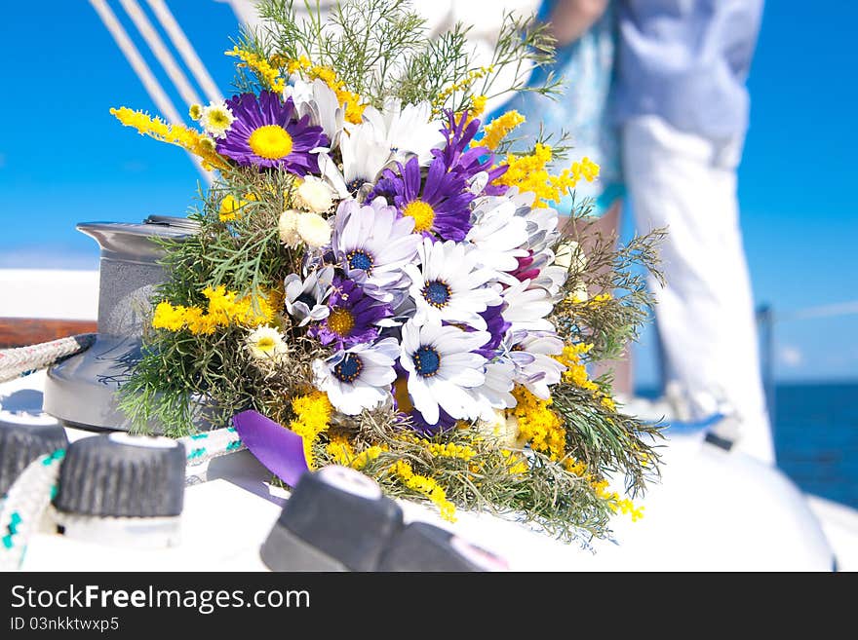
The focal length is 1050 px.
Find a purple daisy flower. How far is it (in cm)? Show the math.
Position in the image: (271, 134)
Edges: (233, 121), (318, 160)
Size in pixels = √((318 − 233)² + (160 − 121)²) = 94 px
Real size ≈ 5.7 cm
Depth = focal length × real size / size in pixels = 1050 × 5.7 / 94 = 63.7 cm
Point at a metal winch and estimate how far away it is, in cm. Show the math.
Position in the image: (116, 322)
Edges: (77, 426), (153, 215)
Size in pixels = √((153 − 77)² + (426 − 215)²) = 224 px
Real size ≈ 14.4 cm
Depth = focal length × real size / size in pixels = 1050 × 14.4 / 224 = 67.5 cm
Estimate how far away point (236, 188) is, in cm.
62.4
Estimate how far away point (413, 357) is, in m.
0.631
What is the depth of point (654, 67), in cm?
229.0
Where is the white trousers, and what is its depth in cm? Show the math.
Position in the image: (699, 271)
Edges: (661, 119), (746, 452)
Size in pixels = √((746 − 661)² + (452 − 119)²) = 344 px
Real size ≈ 77.9 cm
Depth = focal length × real size / size in pixels = 1050 × 77.9 / 344 = 237.8 cm
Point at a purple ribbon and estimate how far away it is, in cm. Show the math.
Position in the image: (272, 445)
Edges: (238, 413), (302, 474)
Size in pixels = √((302 − 238)² + (474 − 413)²) = 88 px
Real size ≈ 5.1 cm
Depth = focal length × real size / size in pixels = 1050 × 5.1 / 88 = 60.9 cm
